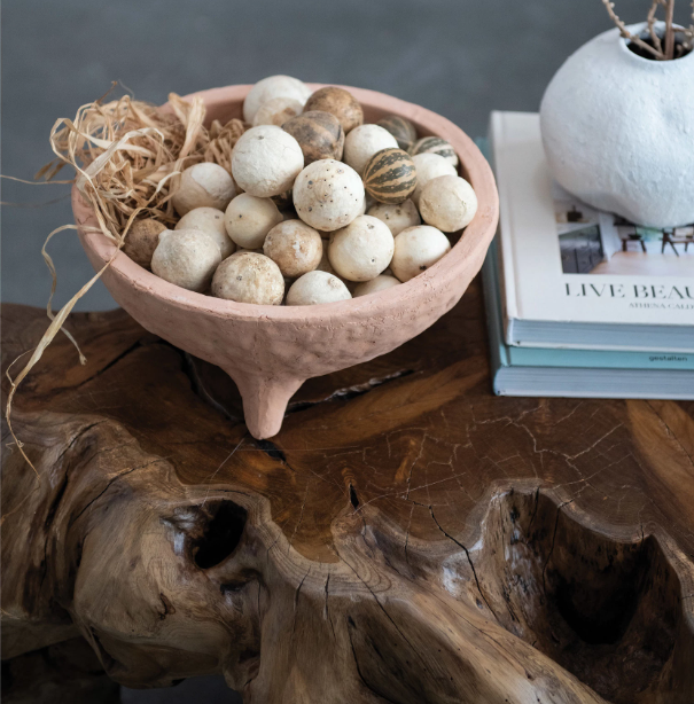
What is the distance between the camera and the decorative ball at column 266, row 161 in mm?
929 millimetres
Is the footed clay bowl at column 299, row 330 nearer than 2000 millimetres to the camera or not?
yes
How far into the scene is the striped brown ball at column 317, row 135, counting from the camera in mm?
960 millimetres
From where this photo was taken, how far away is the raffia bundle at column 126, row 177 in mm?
983 millimetres
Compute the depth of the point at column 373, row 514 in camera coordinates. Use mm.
960 millimetres
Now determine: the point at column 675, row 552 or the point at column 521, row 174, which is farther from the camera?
the point at column 521, row 174
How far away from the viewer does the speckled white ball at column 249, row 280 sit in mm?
899 millimetres
